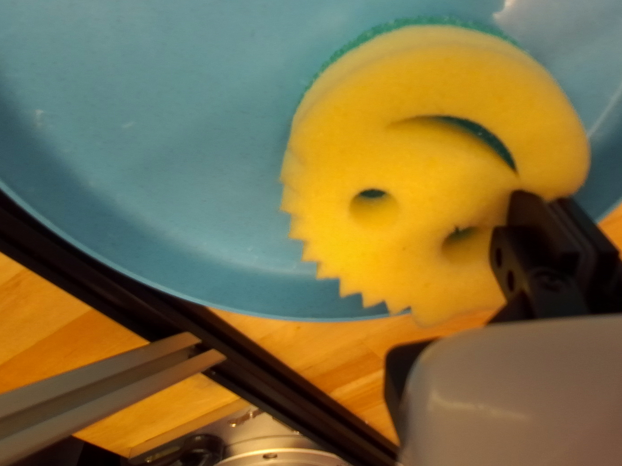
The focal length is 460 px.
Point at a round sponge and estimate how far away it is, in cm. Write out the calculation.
Position in the image: (425, 169)
Endpoints: (340, 292), (508, 42)
Apparent size = √((508 - 340)² + (292 - 42)²) = 301 px
Physical size ≈ 10.1 cm
Distance from the camera = focal length · physical size / apparent size = 460 · 10.1 / 301 = 15.4 cm
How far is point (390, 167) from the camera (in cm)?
14.4
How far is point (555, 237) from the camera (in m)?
0.122
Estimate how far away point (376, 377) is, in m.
0.285
